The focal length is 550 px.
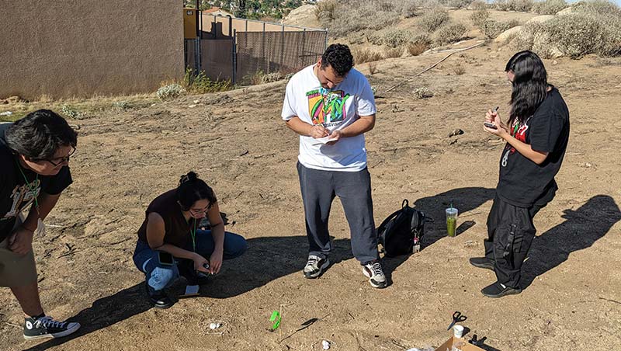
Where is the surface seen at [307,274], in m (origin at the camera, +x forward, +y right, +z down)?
(4.43, -0.03, 0.80)

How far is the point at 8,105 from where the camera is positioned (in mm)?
13188

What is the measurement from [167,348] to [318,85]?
6.77ft

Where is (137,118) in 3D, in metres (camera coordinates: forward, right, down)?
(10.73, -3.40, -1.12)

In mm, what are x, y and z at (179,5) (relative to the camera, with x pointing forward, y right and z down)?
(16016, -3839, -4979)

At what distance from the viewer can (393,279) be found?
14.5 ft

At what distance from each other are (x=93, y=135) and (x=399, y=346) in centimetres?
739

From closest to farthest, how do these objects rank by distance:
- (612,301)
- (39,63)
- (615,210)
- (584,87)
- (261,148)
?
(612,301) < (615,210) < (261,148) < (584,87) < (39,63)

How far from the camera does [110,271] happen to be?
4.53m

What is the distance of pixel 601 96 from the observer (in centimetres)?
980

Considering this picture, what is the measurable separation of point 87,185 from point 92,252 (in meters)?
2.25

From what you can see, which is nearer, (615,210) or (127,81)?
(615,210)

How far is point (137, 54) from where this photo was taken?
15570 mm

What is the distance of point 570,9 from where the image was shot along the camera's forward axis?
811 inches

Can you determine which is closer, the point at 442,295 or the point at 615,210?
the point at 442,295

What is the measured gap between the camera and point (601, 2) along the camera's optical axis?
2253cm

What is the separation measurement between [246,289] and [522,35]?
42.5ft

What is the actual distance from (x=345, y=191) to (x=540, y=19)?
14974mm

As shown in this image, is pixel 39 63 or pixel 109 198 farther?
pixel 39 63

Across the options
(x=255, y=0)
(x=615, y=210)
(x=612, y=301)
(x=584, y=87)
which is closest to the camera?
(x=612, y=301)

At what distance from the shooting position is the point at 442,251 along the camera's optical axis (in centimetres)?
488

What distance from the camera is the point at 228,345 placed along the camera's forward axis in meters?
3.57

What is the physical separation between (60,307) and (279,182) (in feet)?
11.4
